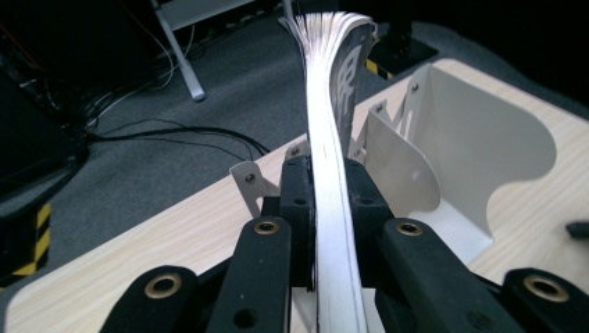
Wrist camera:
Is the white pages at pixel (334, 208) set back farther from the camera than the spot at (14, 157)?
No.
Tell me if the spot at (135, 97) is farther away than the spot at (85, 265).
Yes.
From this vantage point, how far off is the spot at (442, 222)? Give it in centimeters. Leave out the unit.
36.4
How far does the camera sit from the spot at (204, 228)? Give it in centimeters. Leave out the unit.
41.7
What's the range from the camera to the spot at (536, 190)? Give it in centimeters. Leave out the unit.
37.5
